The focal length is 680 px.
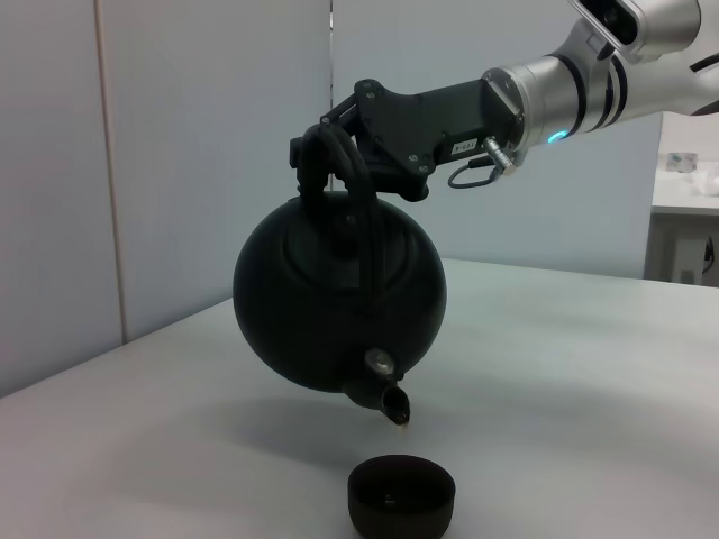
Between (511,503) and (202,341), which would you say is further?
(202,341)

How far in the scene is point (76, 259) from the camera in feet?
1.78

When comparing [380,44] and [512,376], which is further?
[380,44]

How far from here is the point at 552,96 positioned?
42.1 cm

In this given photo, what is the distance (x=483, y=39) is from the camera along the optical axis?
0.80 m

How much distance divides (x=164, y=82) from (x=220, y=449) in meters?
0.34

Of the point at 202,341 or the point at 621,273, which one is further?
the point at 621,273

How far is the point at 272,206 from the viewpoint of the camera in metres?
0.79

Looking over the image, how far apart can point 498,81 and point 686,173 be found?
1.94 m

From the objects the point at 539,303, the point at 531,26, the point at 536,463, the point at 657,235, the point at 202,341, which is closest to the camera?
the point at 536,463

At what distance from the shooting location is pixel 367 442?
0.42 m

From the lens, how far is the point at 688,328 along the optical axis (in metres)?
0.62

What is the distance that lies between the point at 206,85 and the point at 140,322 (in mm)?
233

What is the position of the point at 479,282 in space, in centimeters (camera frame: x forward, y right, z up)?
(78.0, 14.5, -1.2)

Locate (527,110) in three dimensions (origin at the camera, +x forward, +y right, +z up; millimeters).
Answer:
(416, 106, 98)

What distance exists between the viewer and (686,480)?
1.243 feet

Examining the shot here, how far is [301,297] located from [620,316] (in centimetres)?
41.4

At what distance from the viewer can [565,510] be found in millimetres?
353

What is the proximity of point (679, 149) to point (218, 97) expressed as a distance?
1.94m

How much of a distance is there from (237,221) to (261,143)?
94 mm

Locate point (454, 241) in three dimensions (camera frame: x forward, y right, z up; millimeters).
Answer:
(884, 133, 39)

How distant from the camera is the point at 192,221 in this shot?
2.175 ft

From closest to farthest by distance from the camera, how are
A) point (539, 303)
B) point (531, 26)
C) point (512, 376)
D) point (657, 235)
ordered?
1. point (512, 376)
2. point (539, 303)
3. point (531, 26)
4. point (657, 235)
